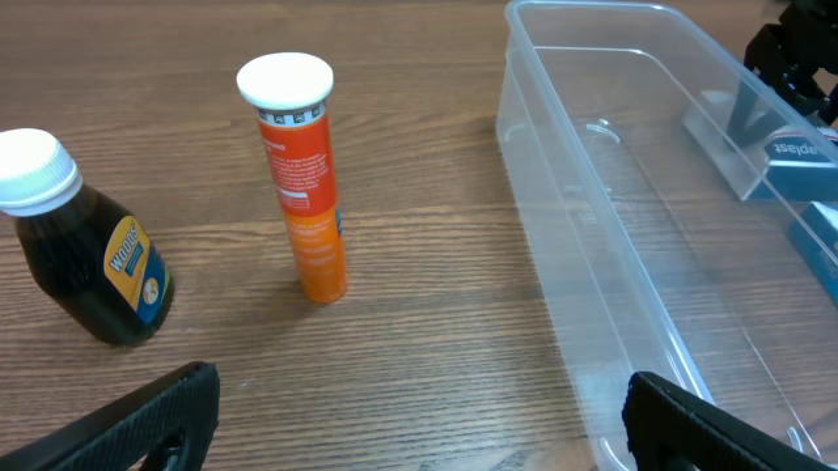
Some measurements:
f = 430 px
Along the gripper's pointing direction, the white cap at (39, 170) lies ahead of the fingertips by 8 centimeters.
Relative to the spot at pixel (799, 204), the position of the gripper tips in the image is lower.
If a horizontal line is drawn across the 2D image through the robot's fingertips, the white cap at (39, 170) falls above it.
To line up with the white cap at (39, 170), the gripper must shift left.
